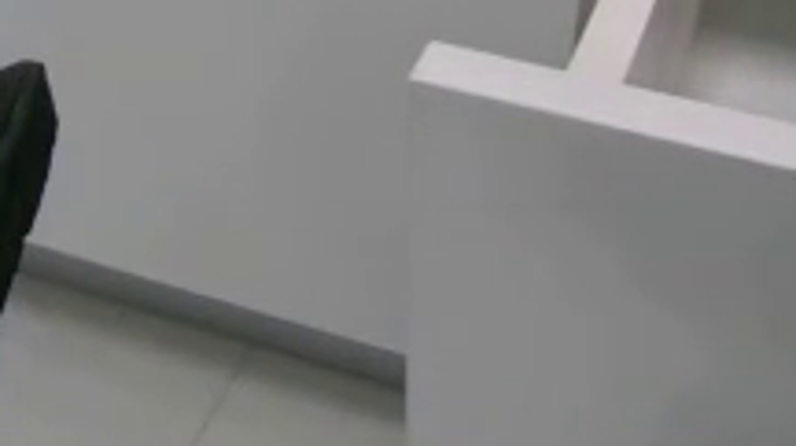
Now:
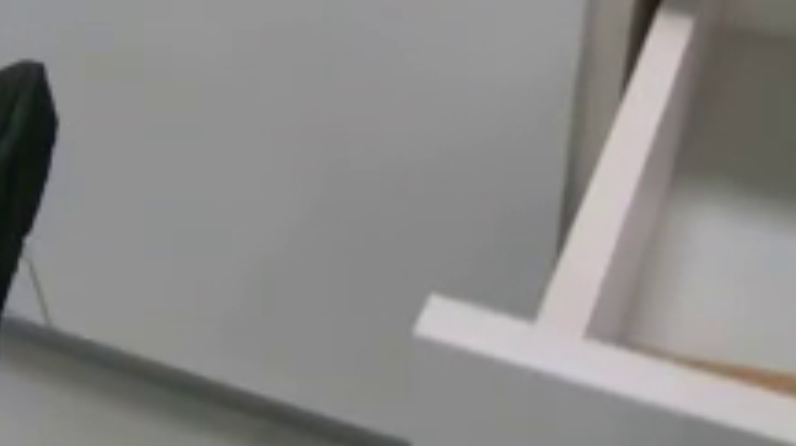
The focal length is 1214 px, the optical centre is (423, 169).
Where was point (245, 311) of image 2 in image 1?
[224, 208]
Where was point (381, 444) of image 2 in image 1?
[373, 366]
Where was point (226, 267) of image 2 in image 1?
[203, 155]
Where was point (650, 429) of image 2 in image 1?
[694, 182]
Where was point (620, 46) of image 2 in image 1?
out of view
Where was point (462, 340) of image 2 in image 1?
[462, 81]
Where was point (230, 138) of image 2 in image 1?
out of view
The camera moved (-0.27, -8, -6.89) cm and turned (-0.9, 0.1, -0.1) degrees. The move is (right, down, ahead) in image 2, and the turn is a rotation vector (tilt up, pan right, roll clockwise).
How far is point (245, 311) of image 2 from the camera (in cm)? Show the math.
Match in image 1: (224, 208)
Lens distortion: small
Corrected for the turn = (224, 208) rotated by (0.9, -0.1, 0.1) degrees = (222, 189)
Disparity in y = 189 - 311 = -122 px
Pixels from centre = 189 - 169 = 20 px
Depth = (focal length · move down - pixels from centre · move ahead) / disparity = (1214 · (-8) - 20 · (-6.89)) / (-122) = (-9712 - (-137.8)) / (-122) = -9574.2 / (-122) = 78.5 cm
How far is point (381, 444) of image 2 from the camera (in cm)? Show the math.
Match in image 1: (373, 366)
Lens distortion: small
Corrected for the turn = (373, 366) rotated by (0.9, -0.1, 0.1) degrees = (371, 346)
Disparity in y = 346 - 444 = -98 px
Pixels from centre = 346 - 169 = 177 px
Depth = (focal length · move down - pixels from centre · move ahead) / disparity = (1214 · (-8) - 177 · (-6.89)) / (-98) = (-9712 - (-1219.53)) / (-98) = -8492.47 / (-98) = 86.7 cm
